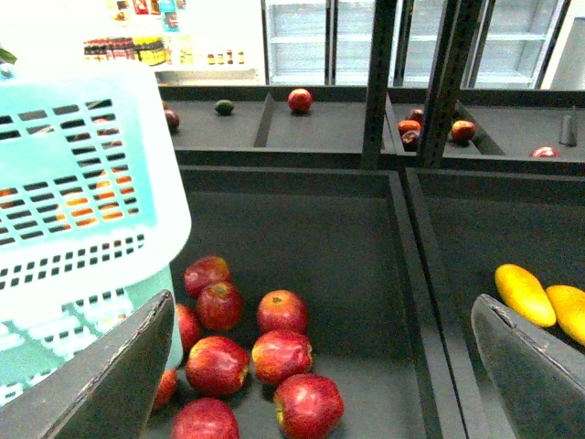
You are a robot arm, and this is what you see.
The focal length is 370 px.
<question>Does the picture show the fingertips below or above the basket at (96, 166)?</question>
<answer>below</answer>
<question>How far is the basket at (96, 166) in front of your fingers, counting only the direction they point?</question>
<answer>31.0 centimetres</answer>
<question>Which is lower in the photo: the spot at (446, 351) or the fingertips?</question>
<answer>the spot at (446, 351)</answer>
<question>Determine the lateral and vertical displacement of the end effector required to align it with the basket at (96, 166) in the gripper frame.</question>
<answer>23.1 centimetres to the left and 7.9 centimetres down</answer>
